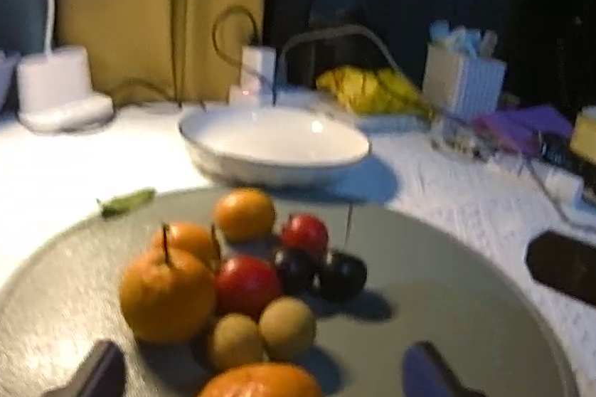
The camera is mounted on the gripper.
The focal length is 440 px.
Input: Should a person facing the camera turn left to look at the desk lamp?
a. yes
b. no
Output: b
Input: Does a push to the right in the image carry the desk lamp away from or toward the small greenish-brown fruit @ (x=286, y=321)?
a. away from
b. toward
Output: b
